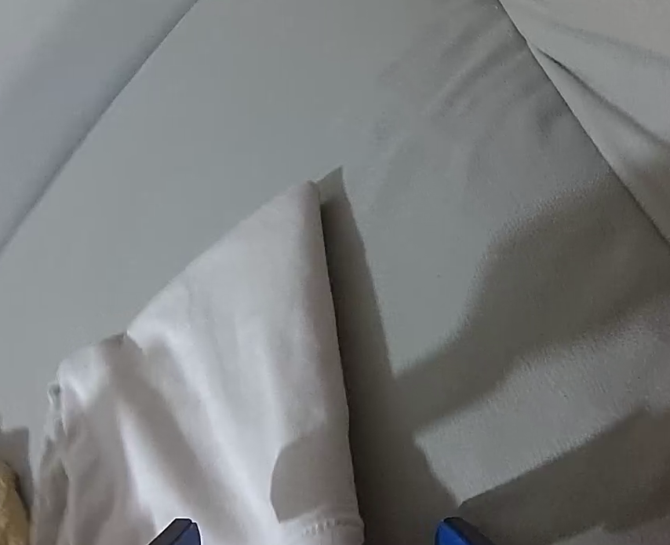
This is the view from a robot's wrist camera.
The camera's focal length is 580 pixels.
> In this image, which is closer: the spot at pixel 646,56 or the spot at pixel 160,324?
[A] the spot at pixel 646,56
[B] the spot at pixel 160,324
A
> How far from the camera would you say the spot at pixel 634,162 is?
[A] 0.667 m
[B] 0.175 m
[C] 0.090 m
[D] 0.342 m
B
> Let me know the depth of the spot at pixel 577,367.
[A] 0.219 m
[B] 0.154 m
B
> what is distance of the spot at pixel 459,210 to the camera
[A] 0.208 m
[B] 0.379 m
A
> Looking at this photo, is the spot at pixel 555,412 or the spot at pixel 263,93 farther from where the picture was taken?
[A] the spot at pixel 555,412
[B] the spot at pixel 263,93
B
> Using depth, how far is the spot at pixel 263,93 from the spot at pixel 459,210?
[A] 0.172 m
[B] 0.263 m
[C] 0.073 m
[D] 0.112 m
A
